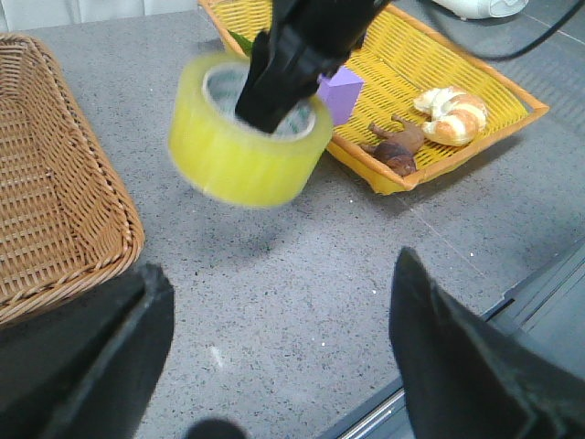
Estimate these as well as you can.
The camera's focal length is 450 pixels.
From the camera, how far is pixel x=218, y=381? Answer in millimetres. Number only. 320
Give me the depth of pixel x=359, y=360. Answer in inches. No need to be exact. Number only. 14
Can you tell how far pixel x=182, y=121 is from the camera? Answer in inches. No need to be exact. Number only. 11
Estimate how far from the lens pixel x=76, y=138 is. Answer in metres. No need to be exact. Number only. 0.39
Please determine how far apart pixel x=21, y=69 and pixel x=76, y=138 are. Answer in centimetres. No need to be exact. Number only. 15
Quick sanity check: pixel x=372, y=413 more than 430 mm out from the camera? No.
